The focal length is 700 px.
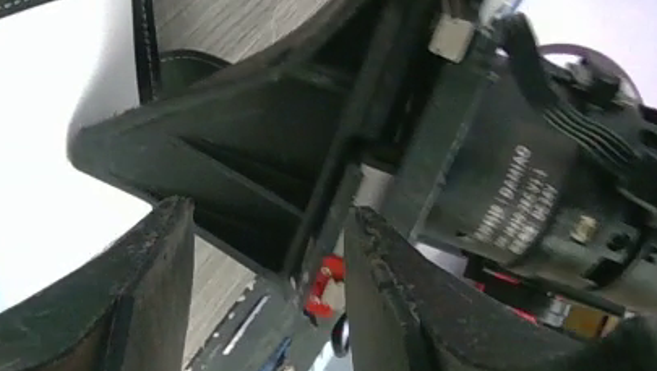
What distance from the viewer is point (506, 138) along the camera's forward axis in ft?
0.584

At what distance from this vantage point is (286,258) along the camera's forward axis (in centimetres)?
20.4

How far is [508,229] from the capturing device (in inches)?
7.32

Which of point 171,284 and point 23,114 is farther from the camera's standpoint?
point 23,114

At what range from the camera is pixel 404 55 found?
0.171m

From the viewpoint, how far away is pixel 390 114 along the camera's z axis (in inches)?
7.05

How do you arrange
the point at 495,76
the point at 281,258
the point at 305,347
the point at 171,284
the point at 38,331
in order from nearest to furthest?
1. the point at 38,331
2. the point at 171,284
3. the point at 495,76
4. the point at 281,258
5. the point at 305,347

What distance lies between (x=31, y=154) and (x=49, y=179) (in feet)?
0.040

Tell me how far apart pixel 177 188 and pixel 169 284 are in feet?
0.339

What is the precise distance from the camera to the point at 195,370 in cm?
33.1

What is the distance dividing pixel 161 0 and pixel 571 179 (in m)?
0.145

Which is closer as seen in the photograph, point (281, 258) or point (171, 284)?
point (171, 284)

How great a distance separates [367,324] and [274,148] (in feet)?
0.330

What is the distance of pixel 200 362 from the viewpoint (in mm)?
333

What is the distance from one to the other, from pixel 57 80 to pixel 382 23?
0.104 meters

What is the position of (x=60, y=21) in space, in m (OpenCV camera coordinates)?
(-0.080, -0.049, 0.201)

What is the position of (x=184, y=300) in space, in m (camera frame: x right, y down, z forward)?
(-0.028, 0.022, 0.133)

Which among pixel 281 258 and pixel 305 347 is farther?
pixel 305 347

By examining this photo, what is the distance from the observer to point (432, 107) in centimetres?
16.4

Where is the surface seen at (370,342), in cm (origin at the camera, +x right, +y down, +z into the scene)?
(0.6, 2.3, 10.5)

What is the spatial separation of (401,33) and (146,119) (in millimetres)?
82

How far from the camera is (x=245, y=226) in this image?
213 mm

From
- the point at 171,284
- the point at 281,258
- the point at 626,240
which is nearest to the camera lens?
the point at 171,284
